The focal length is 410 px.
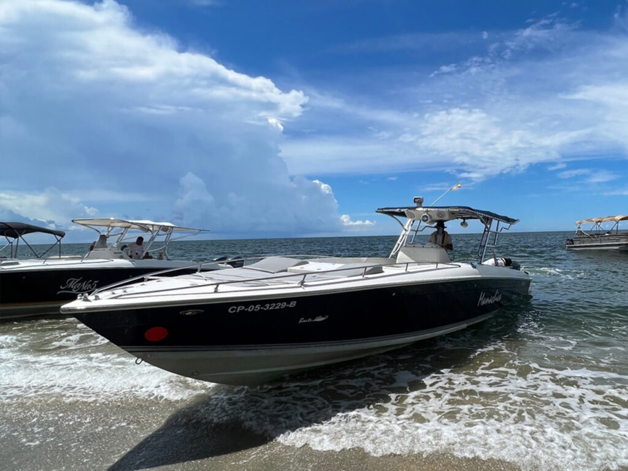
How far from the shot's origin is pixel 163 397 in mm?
6035

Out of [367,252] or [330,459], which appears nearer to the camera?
[330,459]

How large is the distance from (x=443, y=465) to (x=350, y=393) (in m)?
1.98

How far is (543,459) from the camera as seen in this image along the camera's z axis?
439 centimetres

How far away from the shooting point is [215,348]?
5598 mm

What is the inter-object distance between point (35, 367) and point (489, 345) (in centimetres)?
871

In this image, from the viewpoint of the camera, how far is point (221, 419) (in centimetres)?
541

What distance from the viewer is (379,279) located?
6965mm

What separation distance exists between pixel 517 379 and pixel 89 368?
731 centimetres

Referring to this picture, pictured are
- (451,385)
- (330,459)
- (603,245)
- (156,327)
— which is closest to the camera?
(330,459)

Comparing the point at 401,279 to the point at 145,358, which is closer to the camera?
the point at 145,358

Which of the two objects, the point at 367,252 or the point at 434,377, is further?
the point at 367,252

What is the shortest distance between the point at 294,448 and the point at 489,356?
464 centimetres

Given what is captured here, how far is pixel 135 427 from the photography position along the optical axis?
204 inches

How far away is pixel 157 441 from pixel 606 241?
41.3m

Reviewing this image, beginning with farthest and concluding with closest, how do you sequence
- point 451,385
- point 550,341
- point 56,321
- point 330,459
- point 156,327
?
point 56,321 → point 550,341 → point 451,385 → point 156,327 → point 330,459

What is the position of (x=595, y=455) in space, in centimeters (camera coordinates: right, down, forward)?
(307, 240, 445)

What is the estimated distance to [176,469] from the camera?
14.2 ft

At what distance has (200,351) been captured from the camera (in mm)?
5531

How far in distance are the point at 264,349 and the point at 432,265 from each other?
435 centimetres

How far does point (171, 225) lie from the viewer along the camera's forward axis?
1403 centimetres

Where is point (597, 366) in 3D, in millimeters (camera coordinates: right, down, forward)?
(4902, 2263, 7047)

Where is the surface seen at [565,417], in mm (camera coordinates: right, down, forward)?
(3256, 2352, 5273)
